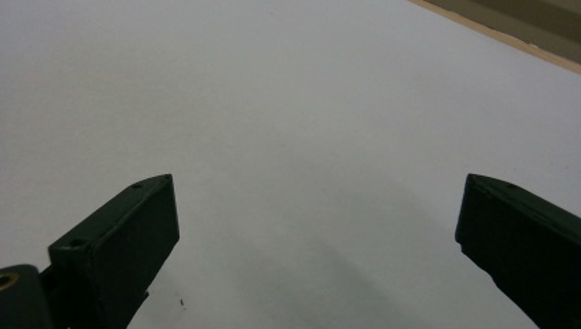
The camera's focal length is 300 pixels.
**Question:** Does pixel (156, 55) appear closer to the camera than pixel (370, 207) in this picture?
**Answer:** nope

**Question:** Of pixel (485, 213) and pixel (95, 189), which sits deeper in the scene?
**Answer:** pixel (95, 189)

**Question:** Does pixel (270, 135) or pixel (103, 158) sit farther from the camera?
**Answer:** pixel (270, 135)

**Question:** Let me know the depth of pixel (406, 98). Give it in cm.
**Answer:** 22.5 cm

